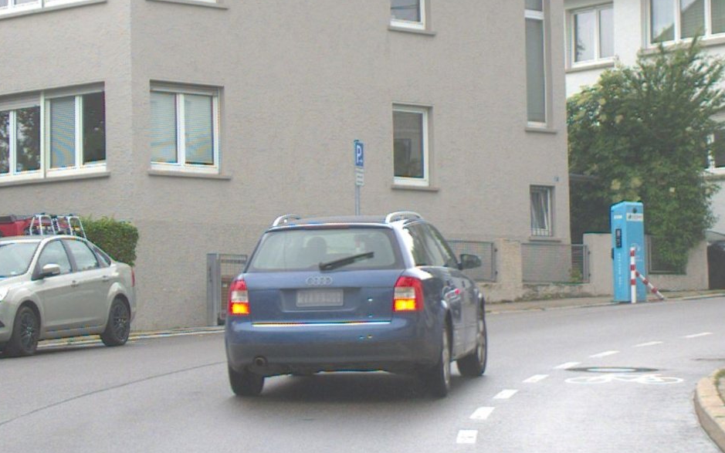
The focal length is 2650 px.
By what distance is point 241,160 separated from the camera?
1844 inches

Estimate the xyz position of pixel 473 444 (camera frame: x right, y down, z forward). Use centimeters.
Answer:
(70, 136, 1668)

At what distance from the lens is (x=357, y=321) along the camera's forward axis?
19.7 meters

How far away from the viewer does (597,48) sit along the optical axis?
214 ft

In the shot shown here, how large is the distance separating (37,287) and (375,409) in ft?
40.3

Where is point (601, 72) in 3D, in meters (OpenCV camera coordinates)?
(5.81, -3.71, 64.70)

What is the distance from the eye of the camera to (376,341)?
19613 mm

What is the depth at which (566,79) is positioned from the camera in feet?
177

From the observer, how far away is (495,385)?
862 inches

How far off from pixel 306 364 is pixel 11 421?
7.97 feet

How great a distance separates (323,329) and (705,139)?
36.0m

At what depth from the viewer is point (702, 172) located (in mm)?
54683

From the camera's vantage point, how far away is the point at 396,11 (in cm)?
4985

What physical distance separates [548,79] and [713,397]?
108 feet

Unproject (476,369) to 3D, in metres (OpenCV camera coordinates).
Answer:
(0.98, 1.22, 22.85)

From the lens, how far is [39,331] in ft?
103

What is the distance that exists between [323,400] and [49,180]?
89.7 ft
